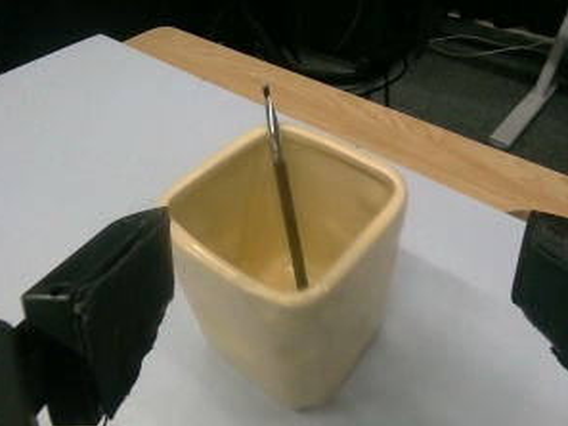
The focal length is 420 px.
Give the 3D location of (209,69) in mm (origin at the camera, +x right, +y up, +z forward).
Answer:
(-90, 175, 509)

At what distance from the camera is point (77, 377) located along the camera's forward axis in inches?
2.59

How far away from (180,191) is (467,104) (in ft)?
5.191

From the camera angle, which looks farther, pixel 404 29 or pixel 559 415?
pixel 404 29

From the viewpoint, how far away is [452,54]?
1776 millimetres

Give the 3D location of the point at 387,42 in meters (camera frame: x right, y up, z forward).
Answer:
(0.399, 0.658, 1.582)

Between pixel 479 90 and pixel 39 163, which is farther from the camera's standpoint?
pixel 479 90

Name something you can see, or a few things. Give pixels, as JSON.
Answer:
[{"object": "cup", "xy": [287, 279]}]

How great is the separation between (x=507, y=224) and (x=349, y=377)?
0.538 ft

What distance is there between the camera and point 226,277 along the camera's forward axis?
14.3 cm

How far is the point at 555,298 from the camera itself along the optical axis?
0.079 metres

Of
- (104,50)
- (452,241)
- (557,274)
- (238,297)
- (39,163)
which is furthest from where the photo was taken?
(104,50)

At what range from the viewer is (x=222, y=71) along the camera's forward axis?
19.90 inches

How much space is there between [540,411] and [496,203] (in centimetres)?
17.4

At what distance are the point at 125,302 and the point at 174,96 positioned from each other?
394mm

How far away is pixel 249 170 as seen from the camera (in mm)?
201

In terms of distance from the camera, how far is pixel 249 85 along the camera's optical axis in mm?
479

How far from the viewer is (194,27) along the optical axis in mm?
1476
